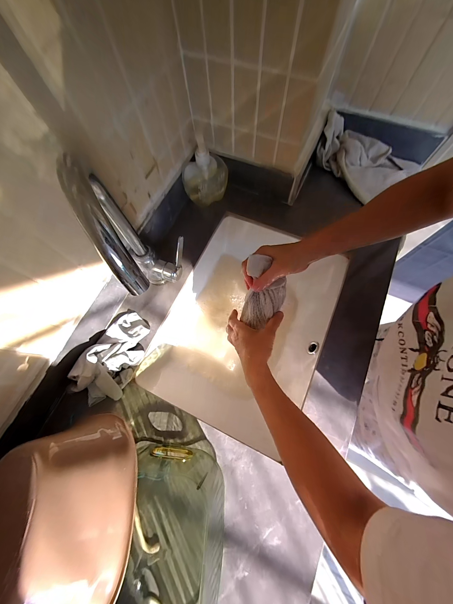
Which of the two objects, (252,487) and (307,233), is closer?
(252,487)

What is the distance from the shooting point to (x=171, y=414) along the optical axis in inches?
16.45

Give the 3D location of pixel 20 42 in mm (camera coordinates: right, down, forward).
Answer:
(-197, -248, 212)

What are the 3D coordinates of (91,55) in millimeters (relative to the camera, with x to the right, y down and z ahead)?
(-163, -298, 268)

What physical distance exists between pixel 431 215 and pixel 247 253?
47.6 cm

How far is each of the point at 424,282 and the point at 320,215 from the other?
84.7 centimetres

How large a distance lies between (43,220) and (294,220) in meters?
0.516

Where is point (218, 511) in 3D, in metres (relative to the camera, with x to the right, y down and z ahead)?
(-0.013, 0.326, 0.346)

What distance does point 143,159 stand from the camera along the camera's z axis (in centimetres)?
40.9

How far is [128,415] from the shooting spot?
0.419 meters

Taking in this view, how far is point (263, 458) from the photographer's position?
387 millimetres

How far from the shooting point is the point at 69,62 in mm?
253

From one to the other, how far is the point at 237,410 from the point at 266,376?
198mm

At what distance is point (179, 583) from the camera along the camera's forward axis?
1.108 feet

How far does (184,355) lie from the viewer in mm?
554

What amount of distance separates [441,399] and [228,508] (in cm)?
35.8

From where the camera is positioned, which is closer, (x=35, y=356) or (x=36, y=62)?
(x=36, y=62)

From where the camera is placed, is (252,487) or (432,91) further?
(432,91)

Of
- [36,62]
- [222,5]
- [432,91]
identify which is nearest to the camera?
[36,62]

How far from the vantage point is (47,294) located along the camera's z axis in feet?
1.113

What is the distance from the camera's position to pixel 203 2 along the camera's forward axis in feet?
1.046

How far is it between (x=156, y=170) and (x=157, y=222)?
0.336 ft

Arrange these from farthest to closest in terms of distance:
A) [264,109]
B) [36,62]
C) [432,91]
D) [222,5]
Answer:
[432,91] → [264,109] → [222,5] → [36,62]
